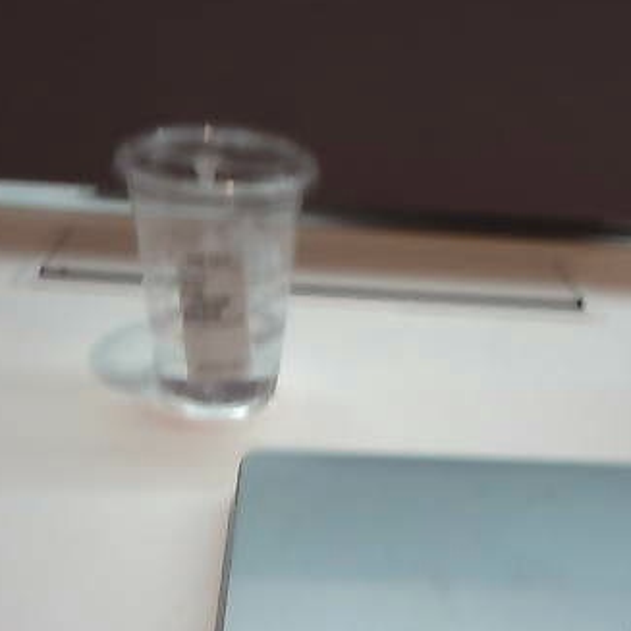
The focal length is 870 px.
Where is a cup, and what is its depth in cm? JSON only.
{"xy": [217, 192], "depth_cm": 38.5}
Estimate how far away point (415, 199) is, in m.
0.696
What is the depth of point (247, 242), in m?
0.401
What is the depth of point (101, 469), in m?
0.403
